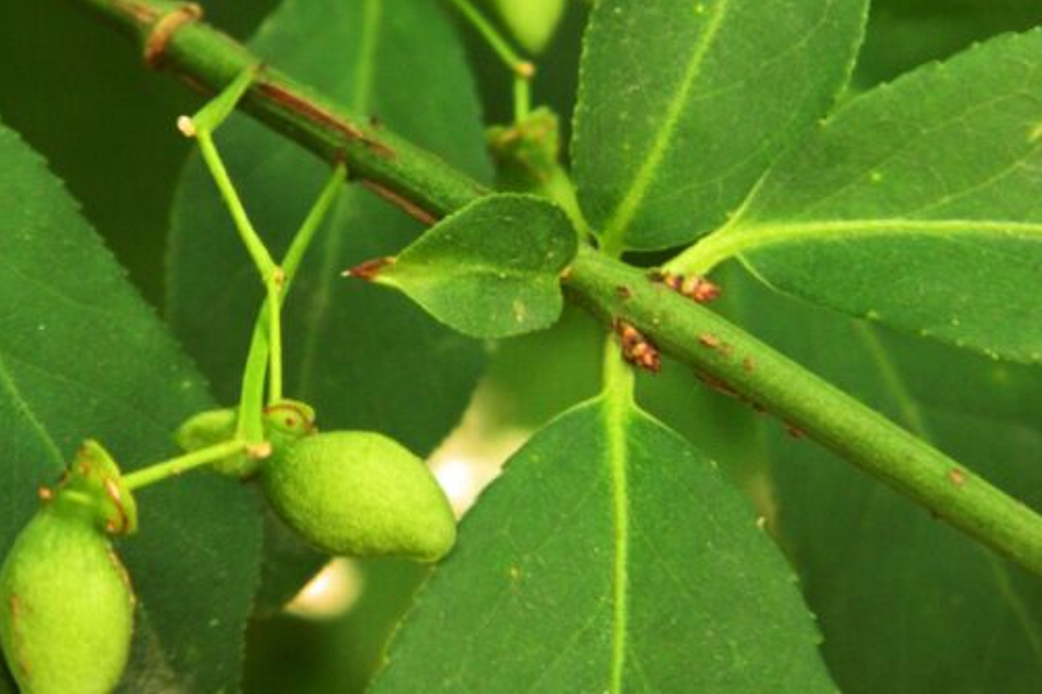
From this vantage point, how far off is the green stem at (x=276, y=301)? Tell me briefly.
Answer: 0.152m, roughly.
How long is the green stem at (x=276, y=301) at its longest point? Tell me briefly.
Answer: close to 0.014m
Give me the depth of the immature green fruit at (x=359, y=496). Tell me briefly.
Answer: Roughly 0.146m.
Estimate the real-world distance between the green stem at (x=276, y=301) and the green leaf at (x=280, y=187). Tell me briefly.
Answer: It comes to 0.029m.
The green leaf at (x=280, y=187) — depth? Tell me briefly.
Answer: 0.181m or so.
